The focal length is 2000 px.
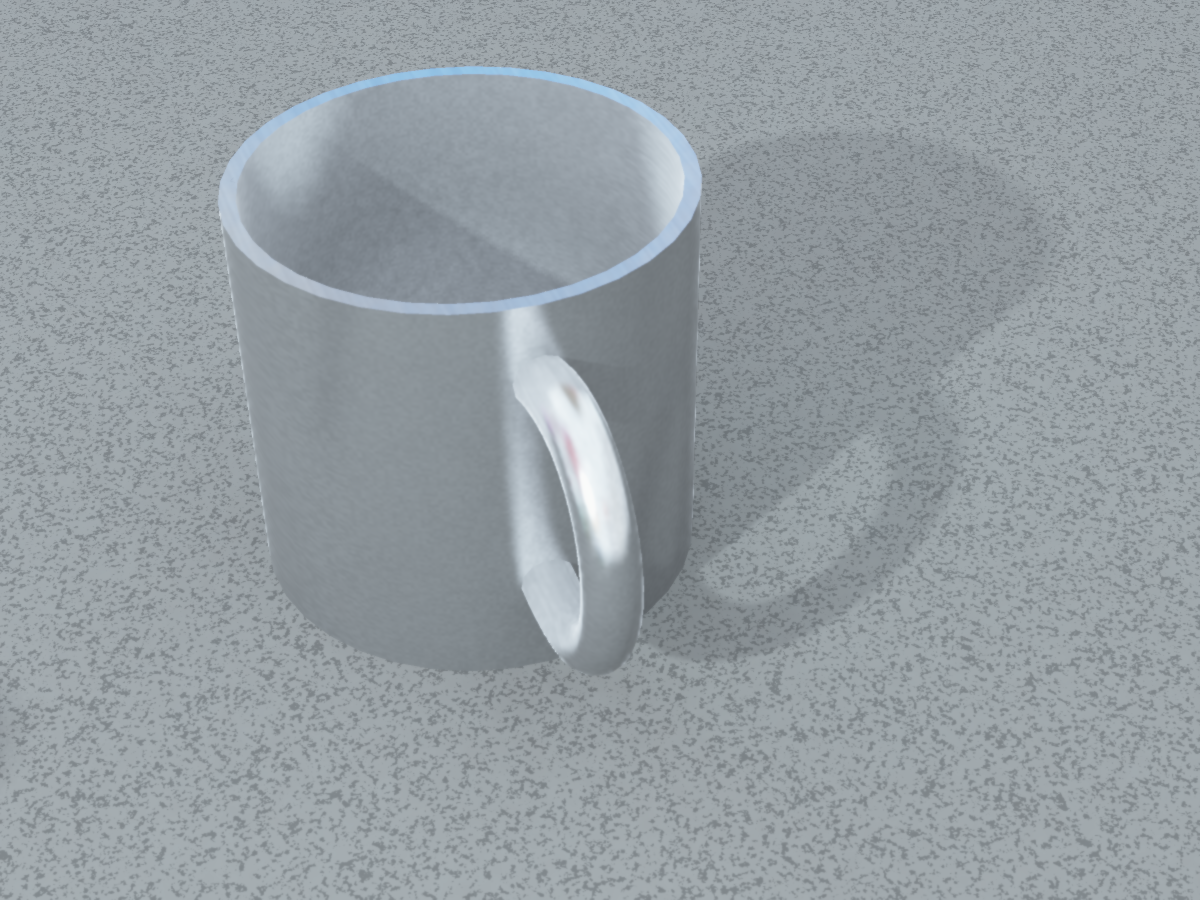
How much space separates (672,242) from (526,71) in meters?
0.066

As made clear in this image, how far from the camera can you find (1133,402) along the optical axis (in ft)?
1.394

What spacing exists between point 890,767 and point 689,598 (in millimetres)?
54

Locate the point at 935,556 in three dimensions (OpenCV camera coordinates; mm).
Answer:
(65, 21, 387)

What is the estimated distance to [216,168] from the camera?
1.659 ft

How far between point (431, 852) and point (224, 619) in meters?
0.071

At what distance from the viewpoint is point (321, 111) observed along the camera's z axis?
0.370 metres

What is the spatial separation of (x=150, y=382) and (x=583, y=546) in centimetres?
16.1

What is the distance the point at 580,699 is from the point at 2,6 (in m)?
0.329

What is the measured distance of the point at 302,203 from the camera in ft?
1.233

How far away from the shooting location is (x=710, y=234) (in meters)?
0.479

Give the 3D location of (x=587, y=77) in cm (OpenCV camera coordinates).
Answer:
(-0.3, -10.1, 54.2)

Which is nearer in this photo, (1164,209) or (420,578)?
(420,578)

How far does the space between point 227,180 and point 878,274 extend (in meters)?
0.175

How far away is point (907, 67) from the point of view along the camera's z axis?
0.545 metres

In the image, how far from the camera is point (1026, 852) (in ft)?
1.078

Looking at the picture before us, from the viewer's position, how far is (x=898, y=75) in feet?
1.778

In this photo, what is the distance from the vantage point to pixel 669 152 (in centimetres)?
35.9

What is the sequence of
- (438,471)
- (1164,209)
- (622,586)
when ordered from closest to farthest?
1. (622,586)
2. (438,471)
3. (1164,209)

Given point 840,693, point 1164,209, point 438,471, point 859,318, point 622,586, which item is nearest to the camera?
point 622,586

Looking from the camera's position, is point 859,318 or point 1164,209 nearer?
point 859,318

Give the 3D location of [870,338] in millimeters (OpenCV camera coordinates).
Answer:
(60, -25, 444)

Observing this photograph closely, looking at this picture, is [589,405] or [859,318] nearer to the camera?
[589,405]
